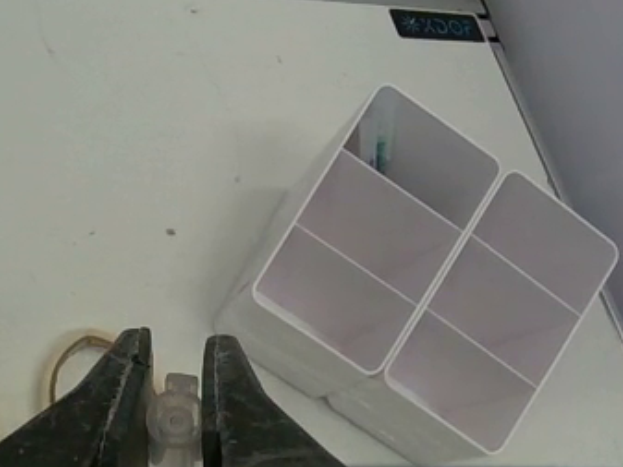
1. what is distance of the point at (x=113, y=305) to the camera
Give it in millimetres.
457 millimetres
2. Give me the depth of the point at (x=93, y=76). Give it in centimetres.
52.4 centimetres
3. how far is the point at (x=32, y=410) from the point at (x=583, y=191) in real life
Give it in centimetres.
57.0 centimetres
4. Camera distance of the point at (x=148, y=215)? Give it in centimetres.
49.8 centimetres
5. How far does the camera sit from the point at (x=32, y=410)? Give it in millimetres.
405 millimetres
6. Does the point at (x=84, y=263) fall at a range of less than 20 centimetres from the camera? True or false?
false
